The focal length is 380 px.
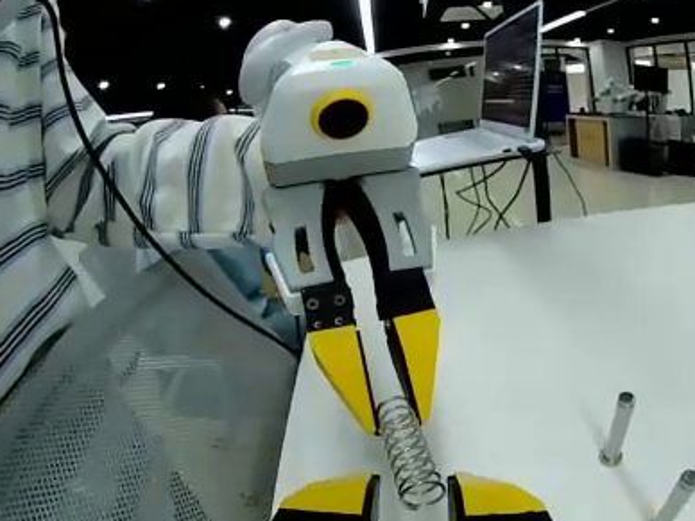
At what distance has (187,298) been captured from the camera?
33.9cm

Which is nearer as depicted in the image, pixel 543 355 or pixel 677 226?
pixel 543 355

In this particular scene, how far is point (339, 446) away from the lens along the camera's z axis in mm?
271

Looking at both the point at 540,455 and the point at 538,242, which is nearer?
the point at 540,455

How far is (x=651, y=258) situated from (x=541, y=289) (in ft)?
0.631

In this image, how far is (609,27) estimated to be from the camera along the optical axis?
13.539 ft

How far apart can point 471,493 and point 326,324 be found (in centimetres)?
9.5

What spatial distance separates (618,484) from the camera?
0.161 metres

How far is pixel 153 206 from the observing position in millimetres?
288

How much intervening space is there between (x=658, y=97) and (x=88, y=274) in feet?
18.948

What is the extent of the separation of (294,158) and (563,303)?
337mm

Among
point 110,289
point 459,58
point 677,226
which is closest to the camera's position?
point 110,289

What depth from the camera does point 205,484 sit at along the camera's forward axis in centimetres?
23.9

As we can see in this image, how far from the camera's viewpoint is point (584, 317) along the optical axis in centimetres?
33.4

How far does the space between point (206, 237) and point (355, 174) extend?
15.2cm

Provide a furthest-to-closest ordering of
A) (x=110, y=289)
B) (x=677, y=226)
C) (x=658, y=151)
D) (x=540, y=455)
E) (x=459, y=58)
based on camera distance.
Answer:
(x=459, y=58) > (x=658, y=151) > (x=677, y=226) > (x=110, y=289) > (x=540, y=455)

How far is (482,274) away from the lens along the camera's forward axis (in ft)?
1.578

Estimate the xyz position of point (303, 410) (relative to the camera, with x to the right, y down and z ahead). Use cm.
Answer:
(-4.2, 13.3, 32.0)

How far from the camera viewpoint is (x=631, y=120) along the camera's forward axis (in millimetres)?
3611

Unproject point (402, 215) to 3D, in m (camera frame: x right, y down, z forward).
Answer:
(0.027, -0.023, 0.190)

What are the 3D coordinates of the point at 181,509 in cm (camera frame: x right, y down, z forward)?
(-12.6, 16.7, 20.8)

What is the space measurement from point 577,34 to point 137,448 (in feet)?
23.034

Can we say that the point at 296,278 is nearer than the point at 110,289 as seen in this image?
Yes
